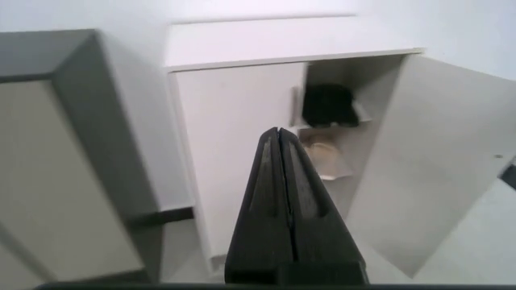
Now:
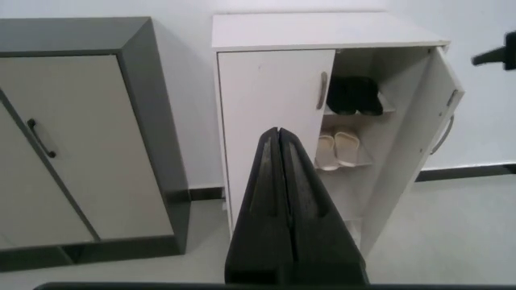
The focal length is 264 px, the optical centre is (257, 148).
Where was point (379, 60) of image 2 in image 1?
[353, 67]
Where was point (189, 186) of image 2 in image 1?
[160, 207]
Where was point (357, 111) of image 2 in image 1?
[333, 123]
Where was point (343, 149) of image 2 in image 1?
[321, 161]
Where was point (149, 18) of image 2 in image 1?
[93, 32]
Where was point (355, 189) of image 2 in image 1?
[336, 199]
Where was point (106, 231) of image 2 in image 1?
[63, 271]
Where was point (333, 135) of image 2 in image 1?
[309, 147]
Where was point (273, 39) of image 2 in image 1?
[236, 52]
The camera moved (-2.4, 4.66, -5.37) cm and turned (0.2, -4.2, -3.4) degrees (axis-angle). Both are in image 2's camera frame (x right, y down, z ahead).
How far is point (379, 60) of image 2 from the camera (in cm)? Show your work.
Match in image 1: (353, 67)
Lens distortion: small
Corrected for the turn = (353, 67) rotated by (-0.2, 4.2, 3.4) degrees = (380, 72)
Disparity in y = 72 - 60 = 12 px
Pixels from centre = 72 - 148 = -76 px
Depth = (focal length * move down - pixels from centre * move ahead) / disparity = (264 * 4.66 - (-76) * (-5.37)) / 12 = (1230.24 - 408.12) / 12 = 822.12 / 12 = 68.5 cm
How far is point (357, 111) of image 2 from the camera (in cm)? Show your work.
Match in image 1: (333, 123)
Lens distortion: small
Corrected for the turn = (333, 123) rotated by (-0.2, 4.2, 3.4) degrees = (356, 129)
Disparity in y = 129 - 111 = 18 px
Pixels from centre = 129 - 148 = -19 px
Depth = (focal length * move down - pixels from centre * move ahead) / disparity = (264 * 4.66 - (-19) * (-5.37)) / 18 = (1230.24 - 102.03) / 18 = 1128.21 / 18 = 62.7 cm
